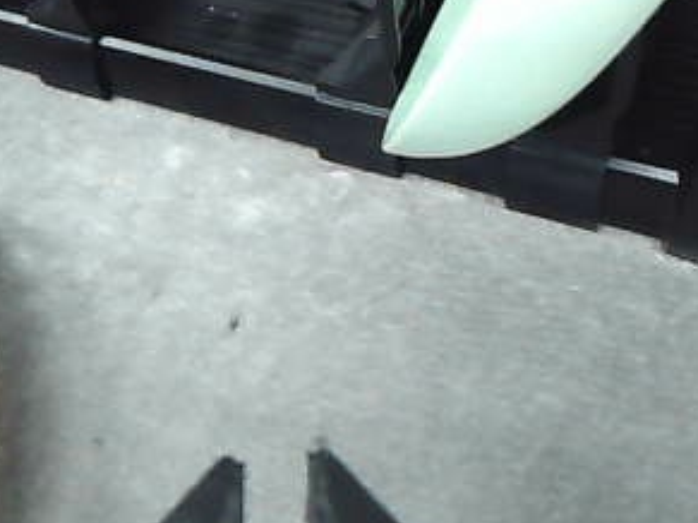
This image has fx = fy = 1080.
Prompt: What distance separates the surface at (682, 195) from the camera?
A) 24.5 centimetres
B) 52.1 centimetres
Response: A

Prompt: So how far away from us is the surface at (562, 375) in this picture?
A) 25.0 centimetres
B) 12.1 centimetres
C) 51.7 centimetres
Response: A

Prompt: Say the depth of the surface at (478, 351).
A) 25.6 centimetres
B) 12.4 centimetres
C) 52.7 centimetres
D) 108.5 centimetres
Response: A

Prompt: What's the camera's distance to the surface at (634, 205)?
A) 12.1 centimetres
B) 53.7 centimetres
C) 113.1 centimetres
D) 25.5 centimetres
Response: D

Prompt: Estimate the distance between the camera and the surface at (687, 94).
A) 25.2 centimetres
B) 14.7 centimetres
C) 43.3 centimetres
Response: A

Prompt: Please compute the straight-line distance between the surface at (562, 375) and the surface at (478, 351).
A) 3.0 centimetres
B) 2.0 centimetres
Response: B

